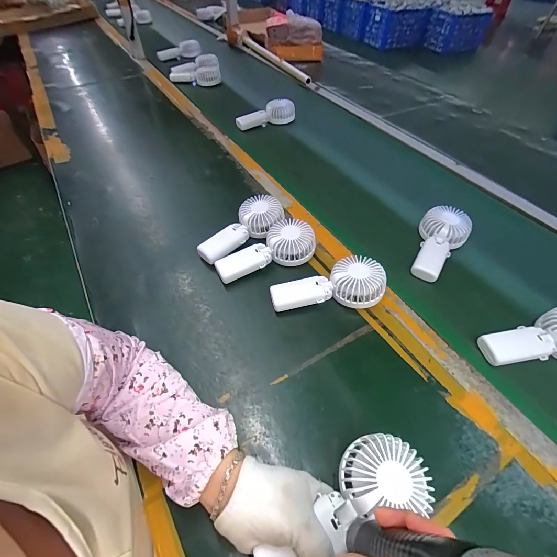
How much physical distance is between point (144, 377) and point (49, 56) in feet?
5.04

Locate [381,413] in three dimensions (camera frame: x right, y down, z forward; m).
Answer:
(0.133, 0.174, 0.387)

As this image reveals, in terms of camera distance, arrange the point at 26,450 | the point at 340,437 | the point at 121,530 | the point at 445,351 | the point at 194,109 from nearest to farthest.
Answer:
the point at 26,450 → the point at 121,530 → the point at 340,437 → the point at 445,351 → the point at 194,109

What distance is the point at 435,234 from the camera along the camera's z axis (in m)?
0.56

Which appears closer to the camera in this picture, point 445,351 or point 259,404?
point 259,404

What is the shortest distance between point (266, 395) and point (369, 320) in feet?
0.64

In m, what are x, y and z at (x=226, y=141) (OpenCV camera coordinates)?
(-0.140, -0.367, 0.805)

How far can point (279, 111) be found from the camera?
86.9 centimetres

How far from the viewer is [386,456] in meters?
0.30

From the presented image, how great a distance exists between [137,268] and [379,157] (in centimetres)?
60.4

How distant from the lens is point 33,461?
189 mm

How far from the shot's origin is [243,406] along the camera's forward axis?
38.9 cm

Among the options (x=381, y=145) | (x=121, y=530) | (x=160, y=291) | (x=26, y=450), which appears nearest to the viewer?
(x=26, y=450)

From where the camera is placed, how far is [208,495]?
0.28 m

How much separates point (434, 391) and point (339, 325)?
152 mm

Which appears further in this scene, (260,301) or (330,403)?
(260,301)

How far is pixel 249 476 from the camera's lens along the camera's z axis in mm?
275

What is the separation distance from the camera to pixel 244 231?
55.6 centimetres

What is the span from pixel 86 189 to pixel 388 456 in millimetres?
750

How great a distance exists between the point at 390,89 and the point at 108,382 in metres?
1.21

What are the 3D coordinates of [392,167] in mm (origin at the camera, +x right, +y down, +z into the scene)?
(275, -266, 723)

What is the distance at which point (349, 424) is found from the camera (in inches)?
14.96
